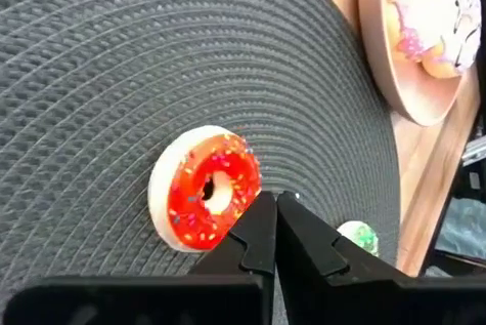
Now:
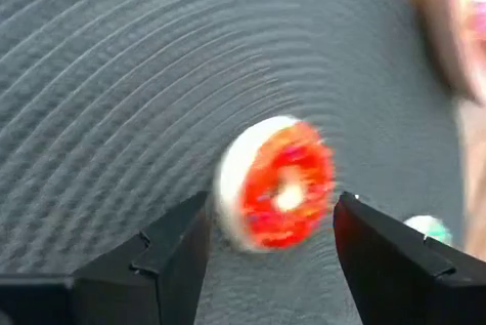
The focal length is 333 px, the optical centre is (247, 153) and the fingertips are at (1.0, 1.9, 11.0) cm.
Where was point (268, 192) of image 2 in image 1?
[196, 195]
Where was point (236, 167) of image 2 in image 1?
[167, 170]
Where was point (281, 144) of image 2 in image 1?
[211, 151]
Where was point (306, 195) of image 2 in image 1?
[233, 199]
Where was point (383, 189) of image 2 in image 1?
[318, 194]
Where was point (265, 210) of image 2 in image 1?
[192, 213]
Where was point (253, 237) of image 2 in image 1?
[179, 238]
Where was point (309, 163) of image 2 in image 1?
[237, 170]
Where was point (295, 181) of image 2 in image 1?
[222, 186]
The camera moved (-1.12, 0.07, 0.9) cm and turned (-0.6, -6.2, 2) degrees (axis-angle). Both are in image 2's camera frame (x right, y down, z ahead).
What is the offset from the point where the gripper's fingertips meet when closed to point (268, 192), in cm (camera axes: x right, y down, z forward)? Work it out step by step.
Same point in image 1: (196, 195)
Lens distortion: small
Without the rotation = (196, 195) rotated by (0.6, 6.2, -2) degrees = (234, 192)
Shift in x = 234 - 268 = -34 px
Pixels from centre = 234 - 247 = -13 px
Depth = (focal length · move right - pixels from centre · move ahead) / shift = (333 · (-1.12) - (-13) · 0.9) / (-34) = (-372.96 - (-11.7)) / (-34) = -361.26 / (-34) = 10.6 cm
Right of the camera = (x - centre x) · depth / focal length = (268 - 247) · 10.6 / 333 = 0.7 cm
Down from the camera = (y - centre y) · depth / focal length = (192 - 153) · 10.6 / 333 = 1.2 cm
From the fingertips = (right, down, depth) - fingertips = (0.7, 1.2, 10.6) - (1.0, 1.9, 11.0) = (-0.3, -0.7, -0.4) cm
Between the fingers? yes
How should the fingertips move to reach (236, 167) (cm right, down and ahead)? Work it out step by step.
Same point in image 1: (167, 170)
Lens distortion: small
Without the rotation = (167, 170) rotated by (0.6, 6.2, -2) degrees = (205, 168)
Shift in x = 205 - 236 = -31 px
Pixels from centre = 205 - 247 = -42 px
Depth = (focal length · move right - pixels from centre · move ahead) / shift = (333 · (-1.12) - (-42) · 0.9) / (-31) = (-372.96 - (-37.8)) / (-31) = -335.16 / (-31) = 10.8 cm
Right of the camera = (x - centre x) · depth / focal length = (236 - 247) · 10.8 / 333 = -0.4 cm
Down from the camera = (y - centre y) · depth / focal length = (167 - 153) · 10.8 / 333 = 0.5 cm
From the fingertips = (right, down, depth) - fingertips = (-0.4, 0.5, 10.8) - (1.0, 1.9, 11.0) = (-1.4, -1.4, -0.2) cm
Between the fingers? maybe
